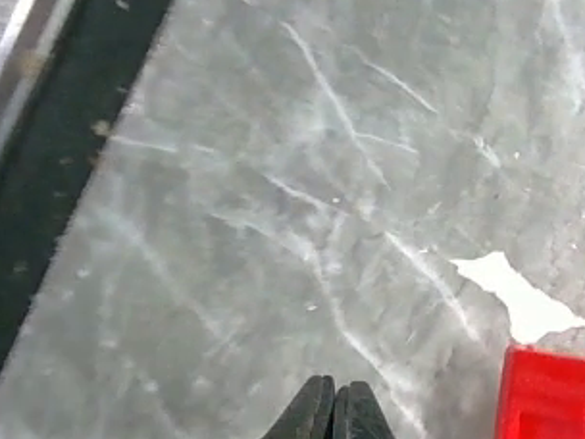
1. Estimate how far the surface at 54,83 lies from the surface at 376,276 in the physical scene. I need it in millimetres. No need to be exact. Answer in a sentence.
The surface at 376,276 and the surface at 54,83 sit about 106 millimeters from each other.
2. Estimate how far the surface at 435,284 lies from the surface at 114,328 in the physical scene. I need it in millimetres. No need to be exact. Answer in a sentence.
The surface at 114,328 and the surface at 435,284 sit about 91 millimeters from each other.
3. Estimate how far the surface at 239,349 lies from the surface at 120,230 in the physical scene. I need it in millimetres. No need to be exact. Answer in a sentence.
The surface at 120,230 and the surface at 239,349 sit about 47 millimeters from each other.
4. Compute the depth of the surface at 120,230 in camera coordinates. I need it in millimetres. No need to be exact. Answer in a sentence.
The surface at 120,230 sits 218 millimeters from the camera.
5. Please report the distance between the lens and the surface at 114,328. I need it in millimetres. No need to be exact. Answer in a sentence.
The surface at 114,328 sits 216 millimeters from the camera.
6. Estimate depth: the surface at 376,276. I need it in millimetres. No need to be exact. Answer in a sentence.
The depth of the surface at 376,276 is 214 millimeters.
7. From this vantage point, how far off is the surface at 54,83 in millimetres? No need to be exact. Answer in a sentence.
Seen from the camera, the surface at 54,83 lies at a depth of 227 millimeters.
